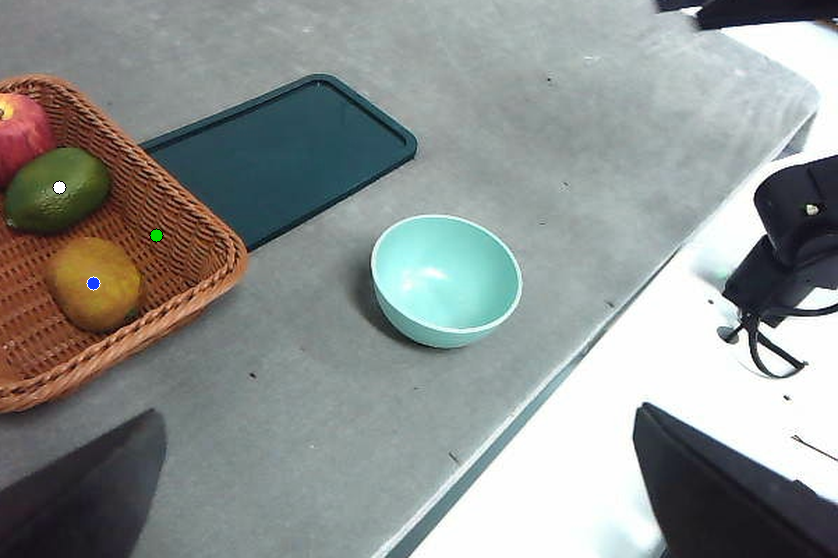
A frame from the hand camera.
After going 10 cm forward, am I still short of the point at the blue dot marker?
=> yep
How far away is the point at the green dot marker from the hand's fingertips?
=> roughly 43.1 cm
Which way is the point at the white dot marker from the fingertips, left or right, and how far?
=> left: 25.9 cm
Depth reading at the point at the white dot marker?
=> roughly 47.9 cm
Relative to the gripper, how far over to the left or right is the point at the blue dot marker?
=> left: 20.9 cm
